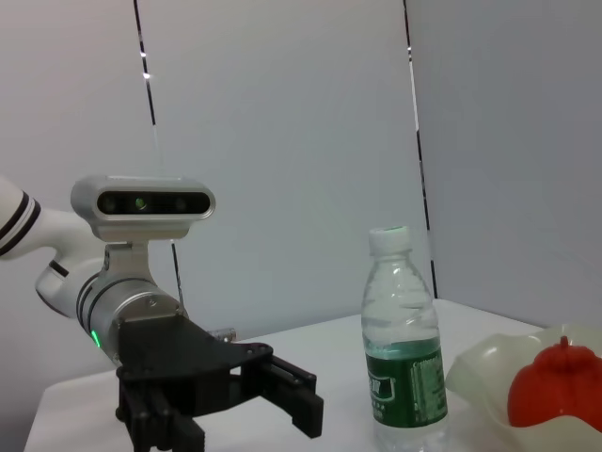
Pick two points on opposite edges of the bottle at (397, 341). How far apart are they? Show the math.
Actual size ≈ 5.7 cm
Endpoints: (364, 345), (439, 337)
Apparent size = √((439 - 364)² + (345 - 337)²) = 75 px
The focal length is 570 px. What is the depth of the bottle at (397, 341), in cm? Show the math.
Depth = focal length · actual size / apparent size = 570 · 5.7 / 75 = 43.3 cm
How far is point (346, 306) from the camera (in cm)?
90.3
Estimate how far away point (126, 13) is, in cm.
78.6
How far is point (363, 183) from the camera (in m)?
0.895
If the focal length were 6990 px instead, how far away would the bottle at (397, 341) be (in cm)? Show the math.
Depth = focal length · actual size / apparent size = 6990 · 5.7 / 75 = 531.2 cm
